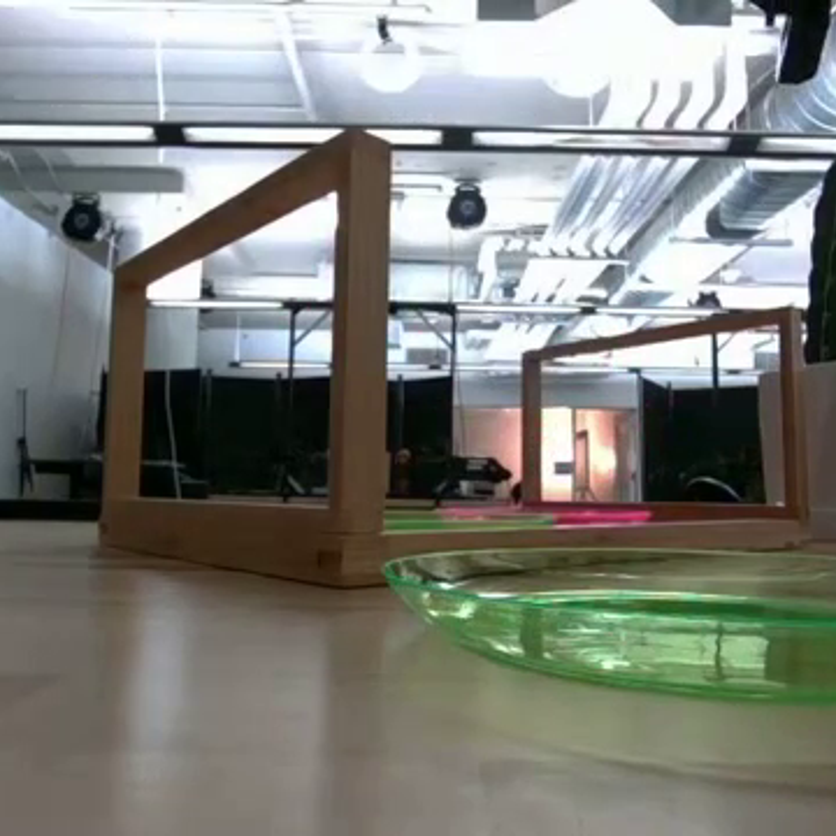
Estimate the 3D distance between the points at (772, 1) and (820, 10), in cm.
3.1
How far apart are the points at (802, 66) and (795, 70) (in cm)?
0.4
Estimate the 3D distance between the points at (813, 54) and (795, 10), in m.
0.028
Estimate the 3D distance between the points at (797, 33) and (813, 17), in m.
0.027
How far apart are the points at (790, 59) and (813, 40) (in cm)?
1.4
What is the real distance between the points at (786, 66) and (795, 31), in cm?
2.0
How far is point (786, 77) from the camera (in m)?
0.436
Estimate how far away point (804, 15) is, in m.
0.431
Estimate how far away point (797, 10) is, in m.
0.427
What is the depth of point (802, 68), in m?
0.429
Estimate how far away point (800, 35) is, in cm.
41.7
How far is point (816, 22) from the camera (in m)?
0.410
